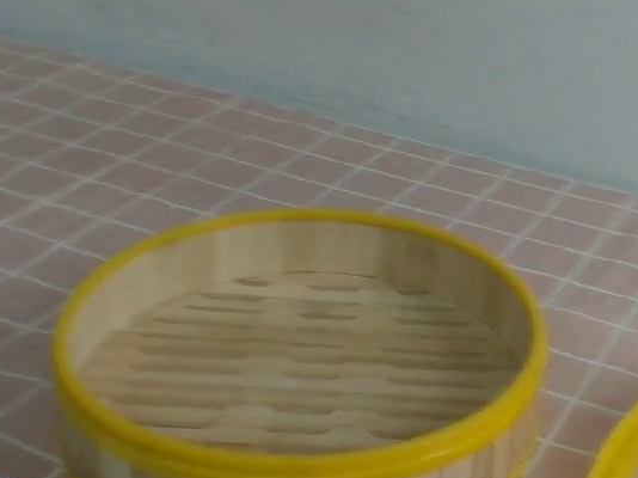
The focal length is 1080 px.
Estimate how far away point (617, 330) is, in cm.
63.5
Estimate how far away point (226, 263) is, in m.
0.59
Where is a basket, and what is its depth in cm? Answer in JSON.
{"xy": [302, 348], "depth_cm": 56.1}
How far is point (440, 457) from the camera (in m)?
0.44
